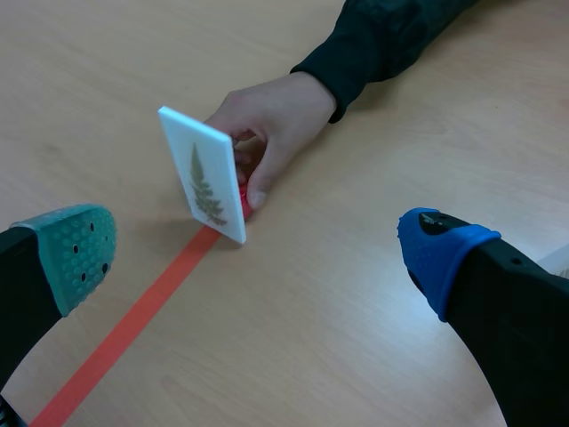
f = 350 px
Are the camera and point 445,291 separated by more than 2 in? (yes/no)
yes

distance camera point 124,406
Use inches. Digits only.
10.0

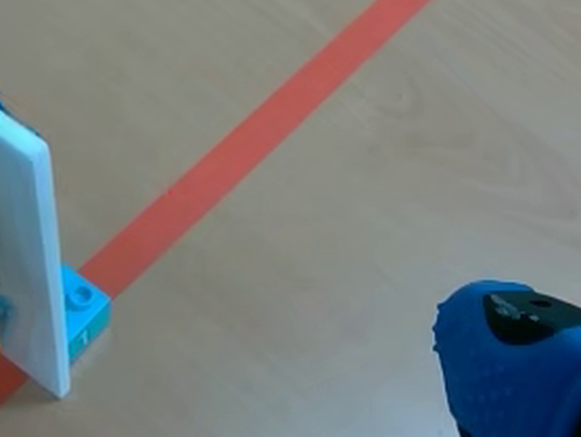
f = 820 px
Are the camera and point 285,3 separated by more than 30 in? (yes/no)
no

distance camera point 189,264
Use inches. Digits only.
13.3

